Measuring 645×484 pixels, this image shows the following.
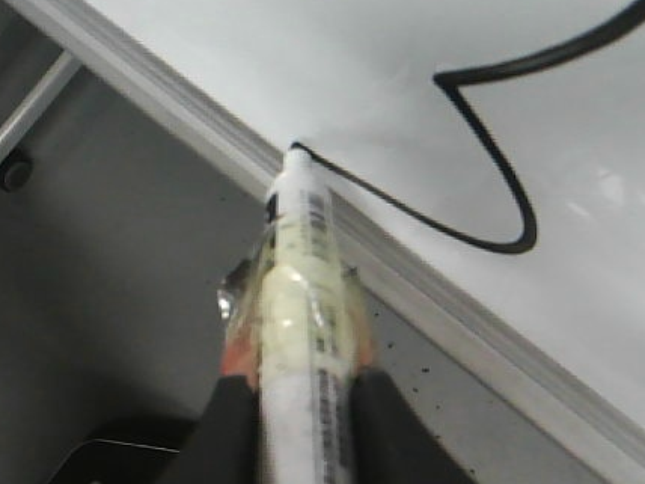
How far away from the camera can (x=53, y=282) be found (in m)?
1.123

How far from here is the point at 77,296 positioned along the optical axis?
3.646 ft

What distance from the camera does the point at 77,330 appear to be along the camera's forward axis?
1102 millimetres

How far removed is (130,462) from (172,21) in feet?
2.677

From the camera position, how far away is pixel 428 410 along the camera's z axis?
981 mm

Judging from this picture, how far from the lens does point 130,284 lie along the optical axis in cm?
109.6

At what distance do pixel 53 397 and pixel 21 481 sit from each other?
126mm

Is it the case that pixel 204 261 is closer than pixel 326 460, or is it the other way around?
pixel 326 460

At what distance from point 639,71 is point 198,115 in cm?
12.0

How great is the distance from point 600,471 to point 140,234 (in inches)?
39.05

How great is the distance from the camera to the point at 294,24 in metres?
0.160

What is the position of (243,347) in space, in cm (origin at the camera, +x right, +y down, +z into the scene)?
(-1.3, 1.8, 12.4)

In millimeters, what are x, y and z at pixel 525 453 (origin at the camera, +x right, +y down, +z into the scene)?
(257, 267, 953)

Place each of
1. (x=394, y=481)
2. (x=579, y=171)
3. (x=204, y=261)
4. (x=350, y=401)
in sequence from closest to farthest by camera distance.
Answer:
1. (x=394, y=481)
2. (x=350, y=401)
3. (x=579, y=171)
4. (x=204, y=261)

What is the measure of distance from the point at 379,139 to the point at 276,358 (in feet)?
0.220

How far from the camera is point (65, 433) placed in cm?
107.8

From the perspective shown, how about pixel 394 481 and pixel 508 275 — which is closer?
pixel 394 481

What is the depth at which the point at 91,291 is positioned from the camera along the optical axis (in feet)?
3.635

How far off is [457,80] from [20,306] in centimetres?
110.9

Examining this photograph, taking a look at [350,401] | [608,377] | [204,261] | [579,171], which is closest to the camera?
[350,401]

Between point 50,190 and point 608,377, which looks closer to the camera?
point 608,377

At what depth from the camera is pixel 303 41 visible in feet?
0.528

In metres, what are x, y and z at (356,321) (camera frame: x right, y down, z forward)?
(0.006, 0.014, 0.128)
